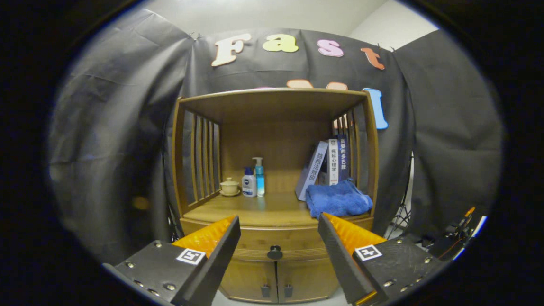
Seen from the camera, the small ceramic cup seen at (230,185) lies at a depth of 60.8 cm.
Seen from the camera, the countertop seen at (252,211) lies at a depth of 44.1 cm.
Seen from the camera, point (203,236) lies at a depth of 9.1 cm.
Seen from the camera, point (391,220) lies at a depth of 82.1 cm.
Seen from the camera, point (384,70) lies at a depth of 80.1 cm.
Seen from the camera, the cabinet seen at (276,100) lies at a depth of 44.4 cm.
